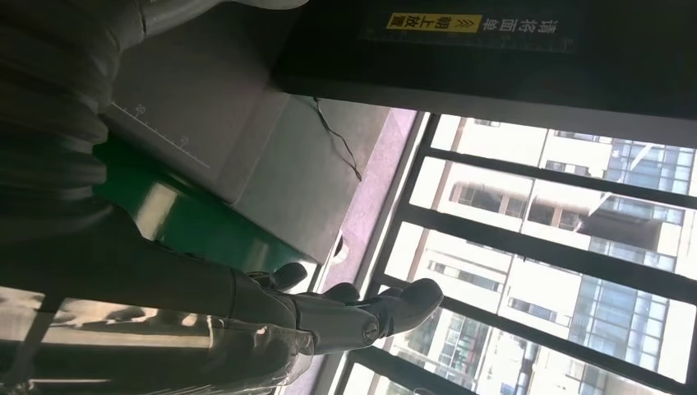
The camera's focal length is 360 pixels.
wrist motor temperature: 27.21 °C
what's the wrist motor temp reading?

27.21 °C

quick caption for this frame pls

A dark robotic hand with a clear plastic item beside it, near a grey work surface and a black panel with Chinese text, with large windows behind.

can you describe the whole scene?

The view is tilted, with dark robotic arm and hand parts along the left and bottom next to some clear, shiny plastic. Behind them are a grey surface, a glossy green area and a black panel with white and yellow Chinese lettering. Bright windows on the right look out on a building with lots of glass.

How far away does the point at (x=450, y=56) sit from the point where this was shot (cm)?

31.4 centimeters.

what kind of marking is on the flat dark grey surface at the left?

It has a white ruler-style scale with tick marks and numbers.

Which sits in front relative to the camera, the platform at (x=246, y=106) or the point at (x=618, y=134)?

The point at (x=618, y=134), by the look of it.

